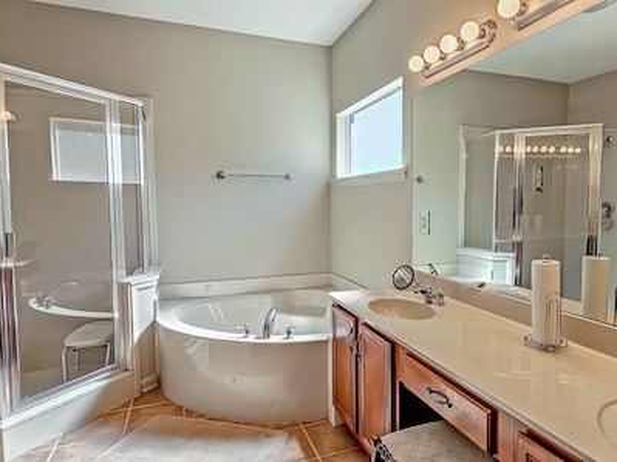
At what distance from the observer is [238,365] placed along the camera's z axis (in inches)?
101

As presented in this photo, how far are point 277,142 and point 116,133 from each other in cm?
120

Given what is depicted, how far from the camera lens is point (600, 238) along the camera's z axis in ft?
4.31

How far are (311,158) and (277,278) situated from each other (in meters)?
1.10

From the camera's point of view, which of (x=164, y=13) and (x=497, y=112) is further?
(x=164, y=13)

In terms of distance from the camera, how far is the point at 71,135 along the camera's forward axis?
3060 millimetres

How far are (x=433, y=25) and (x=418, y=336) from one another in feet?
5.24

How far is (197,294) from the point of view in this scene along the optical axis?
360cm

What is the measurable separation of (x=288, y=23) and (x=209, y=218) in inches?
64.8

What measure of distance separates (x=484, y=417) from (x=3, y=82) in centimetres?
275

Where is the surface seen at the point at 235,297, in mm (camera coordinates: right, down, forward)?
(-573, 541, 3562)

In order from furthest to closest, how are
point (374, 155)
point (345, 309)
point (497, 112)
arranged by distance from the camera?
point (374, 155), point (345, 309), point (497, 112)

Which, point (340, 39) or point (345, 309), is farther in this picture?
point (340, 39)

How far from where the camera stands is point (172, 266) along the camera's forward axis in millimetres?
3545

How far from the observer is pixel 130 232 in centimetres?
333

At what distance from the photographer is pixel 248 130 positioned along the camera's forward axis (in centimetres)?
363

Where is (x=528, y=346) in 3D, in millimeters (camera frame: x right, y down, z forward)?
(743, 392, 1366)

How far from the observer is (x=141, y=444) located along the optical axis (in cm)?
240

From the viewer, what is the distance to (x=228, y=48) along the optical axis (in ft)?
11.6

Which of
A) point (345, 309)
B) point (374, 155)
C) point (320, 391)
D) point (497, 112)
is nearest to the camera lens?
point (497, 112)

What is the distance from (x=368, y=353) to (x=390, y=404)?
24 centimetres

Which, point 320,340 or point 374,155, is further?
point 374,155

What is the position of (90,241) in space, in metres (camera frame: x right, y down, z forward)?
(-1.48, 0.07, 3.14)
